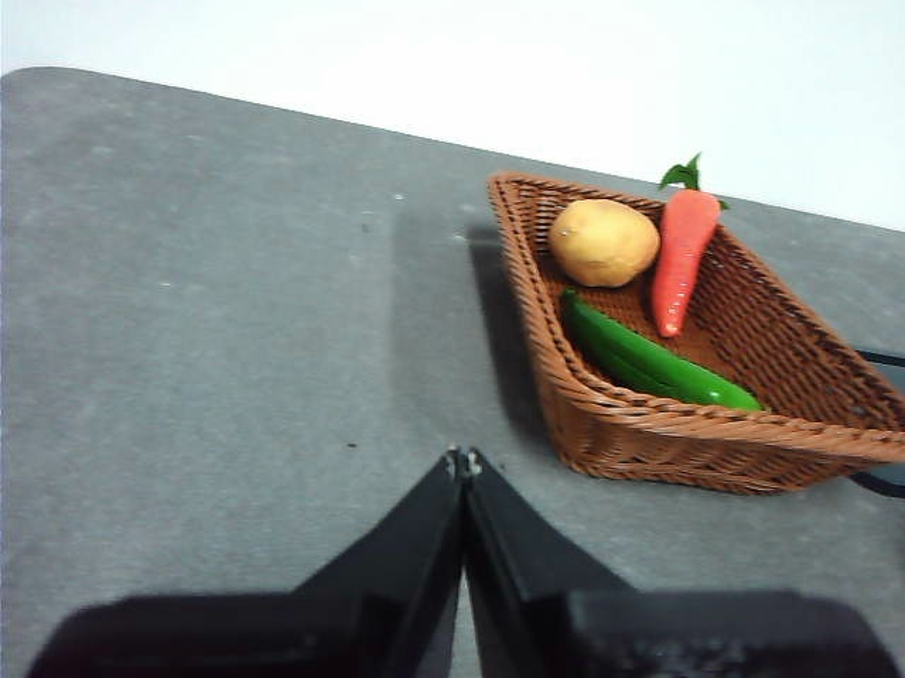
Which one is deeper in the image, the pepper located at [658, 365] or the potato located at [604, 240]?
=> potato
Determine the physical width of the potato located at [604, 240]. Measure in cm. Number only.
=> 8.0
What distance separates the carrot located at [682, 254] from the camera, in cm? Number only.
=> 46.5
